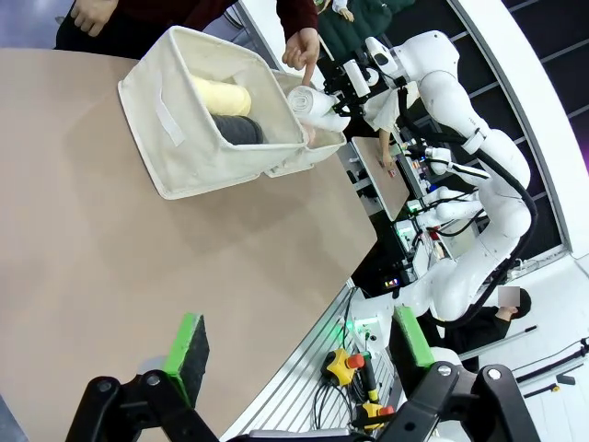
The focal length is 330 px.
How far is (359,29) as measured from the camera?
7.930ft

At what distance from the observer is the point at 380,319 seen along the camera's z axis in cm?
104.4

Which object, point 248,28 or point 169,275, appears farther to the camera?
point 248,28

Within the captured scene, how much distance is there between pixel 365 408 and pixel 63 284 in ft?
2.916

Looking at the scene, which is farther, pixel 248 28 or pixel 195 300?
pixel 248 28

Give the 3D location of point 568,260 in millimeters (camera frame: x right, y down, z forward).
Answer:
(3727, 457, 3409)

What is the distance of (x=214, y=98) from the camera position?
21.25 inches

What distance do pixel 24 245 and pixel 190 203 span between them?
270mm

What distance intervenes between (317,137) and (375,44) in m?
0.353

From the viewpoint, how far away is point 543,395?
6.545 feet

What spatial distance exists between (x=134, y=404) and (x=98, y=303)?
0.286m

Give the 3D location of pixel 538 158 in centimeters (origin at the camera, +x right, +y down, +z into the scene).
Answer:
(334.0, -91.7, 360.9)

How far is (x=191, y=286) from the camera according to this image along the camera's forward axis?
43.8cm

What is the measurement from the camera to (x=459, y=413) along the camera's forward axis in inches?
3.50

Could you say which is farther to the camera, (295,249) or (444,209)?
(444,209)

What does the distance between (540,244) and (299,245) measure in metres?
4.692

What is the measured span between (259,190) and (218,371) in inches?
14.98

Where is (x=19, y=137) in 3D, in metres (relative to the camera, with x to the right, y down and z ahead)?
(-0.321, -0.104, 0.288)

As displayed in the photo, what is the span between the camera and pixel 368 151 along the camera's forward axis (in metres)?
2.204

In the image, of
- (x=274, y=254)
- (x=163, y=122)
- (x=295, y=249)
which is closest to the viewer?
(x=163, y=122)

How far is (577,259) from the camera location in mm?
3295

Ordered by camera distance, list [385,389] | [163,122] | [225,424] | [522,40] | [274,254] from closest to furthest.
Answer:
[225,424] → [163,122] → [274,254] → [385,389] → [522,40]

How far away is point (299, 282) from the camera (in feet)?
2.179
